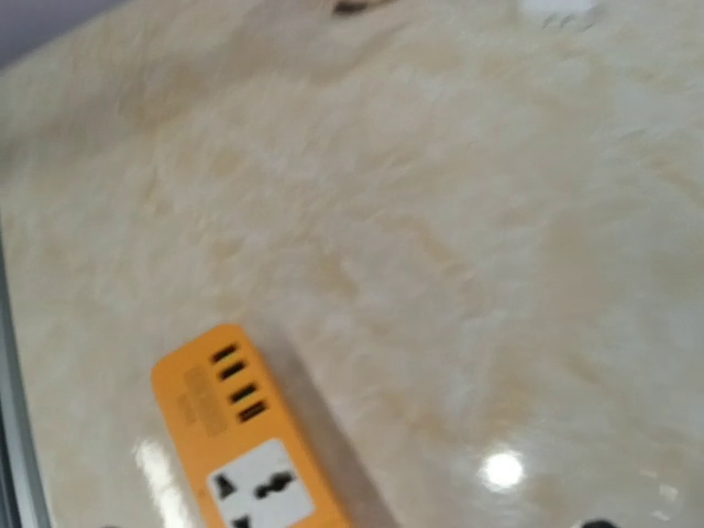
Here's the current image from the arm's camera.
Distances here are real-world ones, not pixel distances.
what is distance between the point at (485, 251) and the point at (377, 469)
My estimate is 0.122 metres.
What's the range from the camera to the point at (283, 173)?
0.342 metres or so.
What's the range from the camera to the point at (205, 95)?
Roughly 0.408 metres.
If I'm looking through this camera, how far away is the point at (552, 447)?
About 0.221 metres.
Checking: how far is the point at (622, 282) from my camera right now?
About 0.258 metres.
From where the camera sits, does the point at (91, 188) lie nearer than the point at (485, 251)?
no
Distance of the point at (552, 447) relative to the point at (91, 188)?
Best guess: 0.331 metres.
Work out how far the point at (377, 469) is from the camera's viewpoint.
About 0.231 metres.
